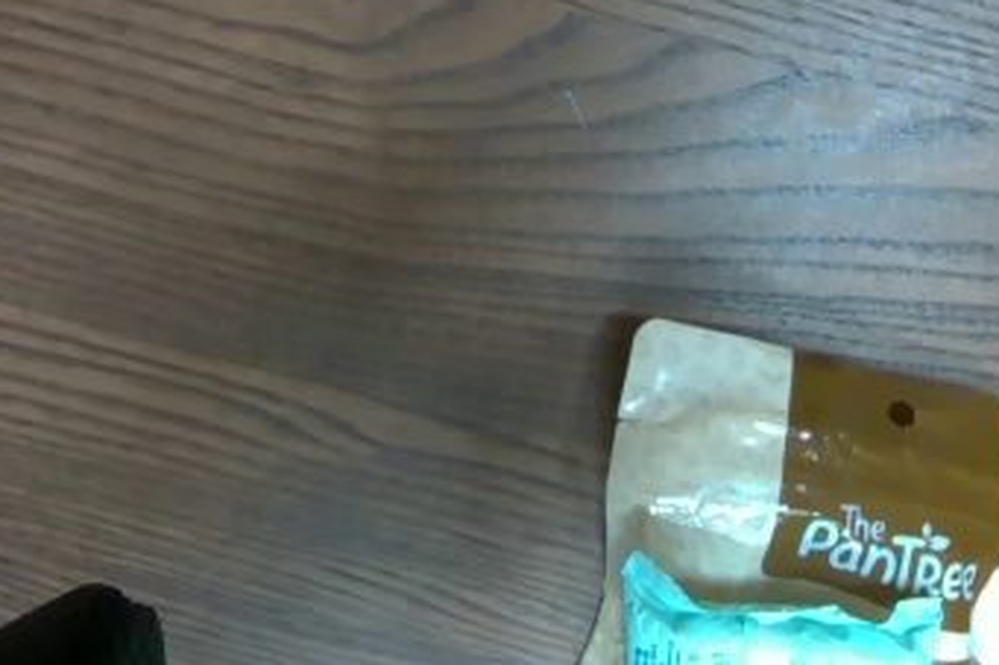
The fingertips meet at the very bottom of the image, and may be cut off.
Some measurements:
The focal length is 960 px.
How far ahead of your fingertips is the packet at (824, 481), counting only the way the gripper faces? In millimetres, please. Around 129 millimeters.
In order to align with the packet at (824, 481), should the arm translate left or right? Right.
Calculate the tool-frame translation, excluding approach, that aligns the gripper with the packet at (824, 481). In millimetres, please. Right by 59 millimeters, down by 75 millimeters.
